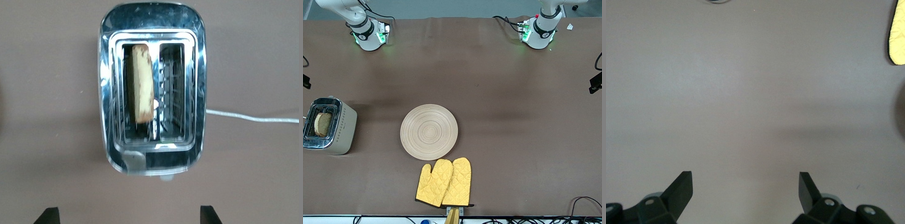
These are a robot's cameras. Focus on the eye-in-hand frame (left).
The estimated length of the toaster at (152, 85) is 25 cm.
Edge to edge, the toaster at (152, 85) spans 15 cm.
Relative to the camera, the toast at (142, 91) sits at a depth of 30 cm.
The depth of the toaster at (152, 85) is 30 cm.
